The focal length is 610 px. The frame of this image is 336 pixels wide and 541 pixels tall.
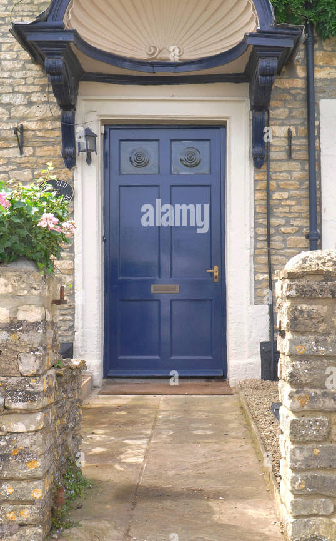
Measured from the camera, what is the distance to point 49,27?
506 cm

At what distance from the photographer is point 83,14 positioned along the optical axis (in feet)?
17.7

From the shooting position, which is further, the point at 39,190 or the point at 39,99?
the point at 39,99

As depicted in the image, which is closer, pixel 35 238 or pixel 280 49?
pixel 35 238

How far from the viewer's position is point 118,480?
3700 millimetres

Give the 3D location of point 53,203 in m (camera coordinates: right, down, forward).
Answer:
(-0.59, -0.35, 3.14)

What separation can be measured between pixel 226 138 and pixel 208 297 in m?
1.63

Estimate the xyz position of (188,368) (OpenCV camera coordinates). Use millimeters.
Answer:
(210, 977, 6130)

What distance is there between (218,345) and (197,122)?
7.43 ft

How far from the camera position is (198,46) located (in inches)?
228

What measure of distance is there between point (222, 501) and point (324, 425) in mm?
891

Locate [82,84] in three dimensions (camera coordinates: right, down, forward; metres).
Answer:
(-0.85, -1.84, 5.93)

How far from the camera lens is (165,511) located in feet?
10.5

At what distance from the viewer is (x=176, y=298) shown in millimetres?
6122

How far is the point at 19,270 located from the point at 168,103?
358 cm

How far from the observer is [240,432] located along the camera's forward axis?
4.56 metres

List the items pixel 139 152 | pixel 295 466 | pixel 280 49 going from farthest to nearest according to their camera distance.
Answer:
pixel 139 152
pixel 280 49
pixel 295 466

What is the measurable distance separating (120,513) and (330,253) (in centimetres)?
172

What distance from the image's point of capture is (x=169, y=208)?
6140 mm

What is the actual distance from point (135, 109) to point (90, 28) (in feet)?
2.87

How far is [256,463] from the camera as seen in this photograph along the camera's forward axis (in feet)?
12.8

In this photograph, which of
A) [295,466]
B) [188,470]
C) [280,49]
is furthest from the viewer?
[280,49]
